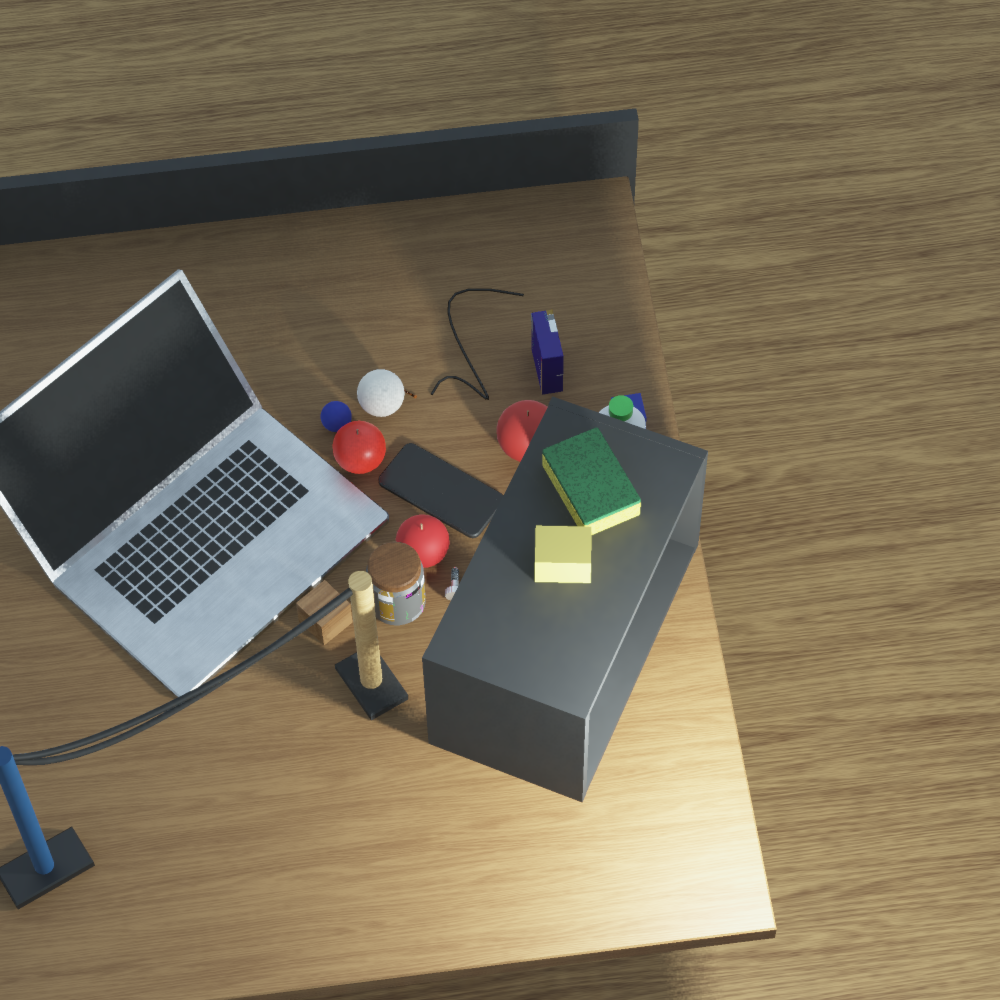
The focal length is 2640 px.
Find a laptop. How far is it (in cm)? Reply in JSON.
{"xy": [172, 492], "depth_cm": 332.8}
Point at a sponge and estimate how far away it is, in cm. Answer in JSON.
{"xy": [591, 481], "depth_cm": 304.8}
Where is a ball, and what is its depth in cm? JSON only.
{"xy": [335, 415], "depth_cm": 335.5}
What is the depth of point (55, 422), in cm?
322.0
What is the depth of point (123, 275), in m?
3.520
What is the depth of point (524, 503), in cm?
307.2
